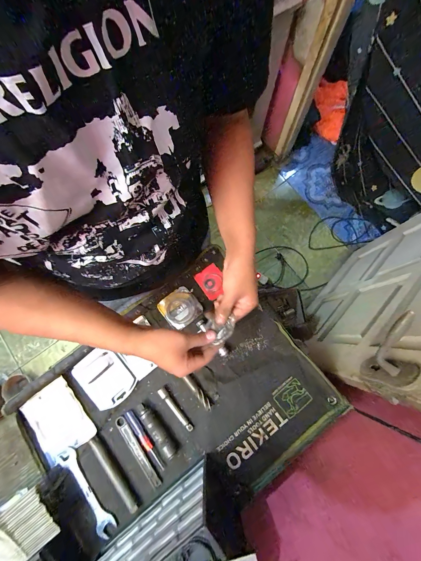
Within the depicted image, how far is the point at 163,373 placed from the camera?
591mm

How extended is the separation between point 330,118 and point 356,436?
1811mm

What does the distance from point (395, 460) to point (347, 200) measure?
1489 millimetres

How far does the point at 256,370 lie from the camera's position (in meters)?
0.600

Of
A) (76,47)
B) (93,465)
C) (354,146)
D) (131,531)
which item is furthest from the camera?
(354,146)

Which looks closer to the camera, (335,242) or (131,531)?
(131,531)

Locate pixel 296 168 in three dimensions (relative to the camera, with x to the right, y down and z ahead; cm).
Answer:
(56.0, -72.8, 154.1)

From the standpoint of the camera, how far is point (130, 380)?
1.898ft

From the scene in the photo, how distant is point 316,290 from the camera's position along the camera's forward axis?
1.318m

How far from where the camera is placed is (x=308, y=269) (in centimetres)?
136.5

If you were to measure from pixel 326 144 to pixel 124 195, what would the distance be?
5.501ft

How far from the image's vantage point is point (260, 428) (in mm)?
555

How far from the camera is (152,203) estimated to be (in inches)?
11.71

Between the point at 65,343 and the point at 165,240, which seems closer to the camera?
the point at 165,240

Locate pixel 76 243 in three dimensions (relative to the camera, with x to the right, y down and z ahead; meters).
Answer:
(-0.161, -0.044, 0.285)

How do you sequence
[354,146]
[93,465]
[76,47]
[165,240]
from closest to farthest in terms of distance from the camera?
[76,47]
[165,240]
[93,465]
[354,146]

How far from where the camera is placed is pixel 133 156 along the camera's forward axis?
22.9 centimetres

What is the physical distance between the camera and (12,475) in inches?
21.43

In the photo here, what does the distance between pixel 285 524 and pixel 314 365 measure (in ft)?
0.983

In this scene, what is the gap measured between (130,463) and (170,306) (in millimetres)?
372

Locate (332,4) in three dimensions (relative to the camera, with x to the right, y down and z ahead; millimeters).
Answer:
(421, -955, 822)

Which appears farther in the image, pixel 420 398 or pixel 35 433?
pixel 35 433

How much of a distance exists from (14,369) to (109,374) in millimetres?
1109
